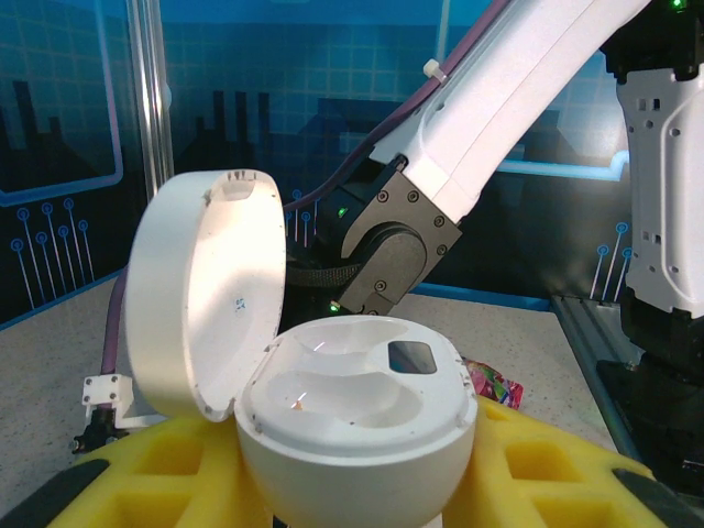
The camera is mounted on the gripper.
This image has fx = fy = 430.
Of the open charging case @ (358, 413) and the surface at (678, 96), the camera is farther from the surface at (678, 96).
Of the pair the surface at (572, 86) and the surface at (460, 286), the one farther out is the surface at (460, 286).
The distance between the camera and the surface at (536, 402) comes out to 44.7 centimeters.
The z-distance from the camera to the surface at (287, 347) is 7.9 centimeters.
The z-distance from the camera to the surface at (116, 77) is 70.4 centimeters.
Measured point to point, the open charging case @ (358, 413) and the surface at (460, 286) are 71.8 centimeters apart.
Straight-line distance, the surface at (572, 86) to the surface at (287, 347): 68.8 centimeters.
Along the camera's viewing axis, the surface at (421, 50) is 65.1 centimeters out.
